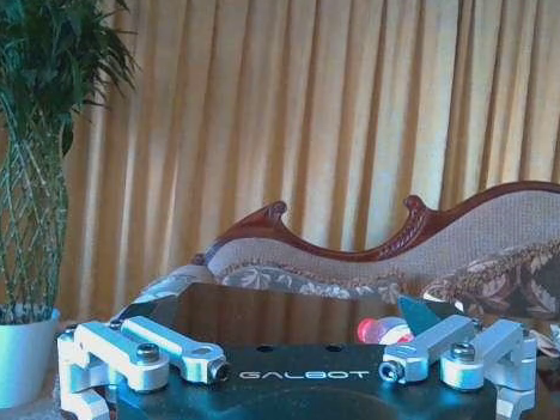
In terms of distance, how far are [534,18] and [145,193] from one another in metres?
2.260

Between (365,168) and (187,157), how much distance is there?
37.76 inches

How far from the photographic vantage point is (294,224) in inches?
100.45

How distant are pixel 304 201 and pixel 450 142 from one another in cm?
82.2

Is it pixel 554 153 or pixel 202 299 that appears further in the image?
pixel 554 153

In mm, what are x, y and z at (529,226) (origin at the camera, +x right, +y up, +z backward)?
(988, -65, -1894)

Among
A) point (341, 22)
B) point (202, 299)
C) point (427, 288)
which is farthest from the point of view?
point (341, 22)

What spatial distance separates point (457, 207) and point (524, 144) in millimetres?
824

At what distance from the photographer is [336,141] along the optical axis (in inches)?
98.03

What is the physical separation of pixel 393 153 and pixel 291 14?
91.0 cm

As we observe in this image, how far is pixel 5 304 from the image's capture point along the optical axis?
1907 millimetres

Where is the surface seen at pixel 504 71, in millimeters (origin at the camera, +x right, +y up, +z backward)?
(1180, 732, -2484)

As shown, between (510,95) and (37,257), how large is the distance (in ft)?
8.024

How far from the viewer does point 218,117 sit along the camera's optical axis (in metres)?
2.515

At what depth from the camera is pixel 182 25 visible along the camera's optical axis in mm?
2485

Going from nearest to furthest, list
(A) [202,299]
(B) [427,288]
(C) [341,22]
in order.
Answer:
(A) [202,299] < (B) [427,288] < (C) [341,22]

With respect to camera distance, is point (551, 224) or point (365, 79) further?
point (365, 79)

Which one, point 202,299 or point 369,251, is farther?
point 369,251

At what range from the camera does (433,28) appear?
243.6 cm

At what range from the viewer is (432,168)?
2.447 meters

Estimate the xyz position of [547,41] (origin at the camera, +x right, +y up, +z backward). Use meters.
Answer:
(1.397, 0.883, -2.464)

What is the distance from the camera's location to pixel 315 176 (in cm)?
251.4

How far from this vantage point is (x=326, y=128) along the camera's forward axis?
2.493 m
